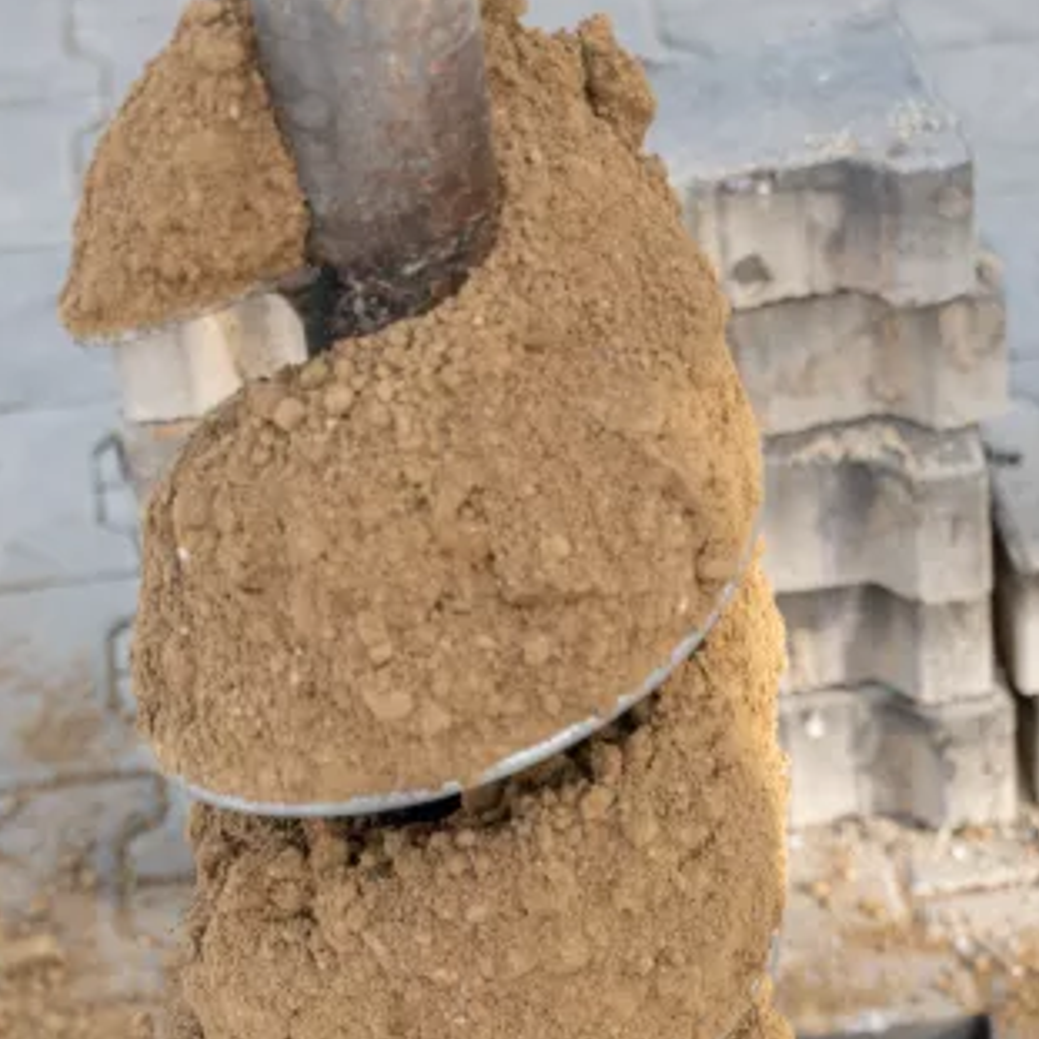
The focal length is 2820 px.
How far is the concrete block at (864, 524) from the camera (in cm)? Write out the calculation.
Opposite edges: (764, 516), (990, 516)
Actual size ≈ 33.0 cm
Apparent size = 990 - 764 = 226 px
Depth = focal length · actual size / apparent size = 2820 · 33.0 / 226 = 411.8 cm
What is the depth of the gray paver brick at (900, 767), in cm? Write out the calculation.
Opposite edges: (787, 758), (1016, 758)
Actual size ≈ 36.0 cm
Apparent size = 1016 - 787 = 229 px
Depth = focal length · actual size / apparent size = 2820 · 36.0 / 229 = 443.3 cm
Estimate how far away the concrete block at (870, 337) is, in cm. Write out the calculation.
Opposite edges: (747, 389), (1006, 335)
Actual size ≈ 37.5 cm
Apparent size = √((1006 - 747)² + (389 - 335)²) = 265 px
Depth = focal length · actual size / apparent size = 2820 · 37.5 / 265 = 399.1 cm
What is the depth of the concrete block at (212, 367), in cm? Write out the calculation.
Opposite edges: (119, 391), (306, 328)
Actual size ≈ 27.5 cm
Apparent size = √((306 - 119)² + (391 - 328)²) = 197 px
Depth = focal length · actual size / apparent size = 2820 · 27.5 / 197 = 393.7 cm
